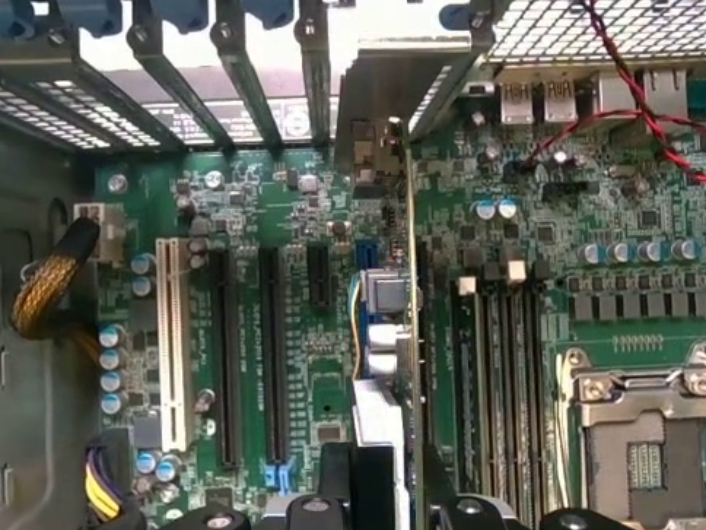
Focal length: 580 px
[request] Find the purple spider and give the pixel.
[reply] Not visible
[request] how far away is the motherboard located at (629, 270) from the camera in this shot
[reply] Roughly 9.9 inches
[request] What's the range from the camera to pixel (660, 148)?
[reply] Roughly 9.9 inches
